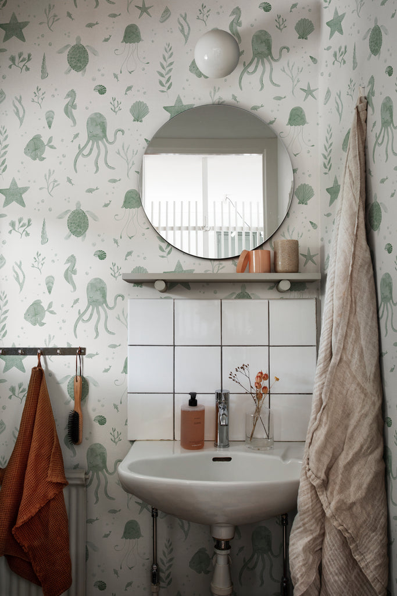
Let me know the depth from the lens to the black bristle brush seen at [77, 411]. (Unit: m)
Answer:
2.02
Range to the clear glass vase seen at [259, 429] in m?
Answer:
1.95
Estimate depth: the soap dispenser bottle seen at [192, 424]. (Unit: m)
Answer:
1.91
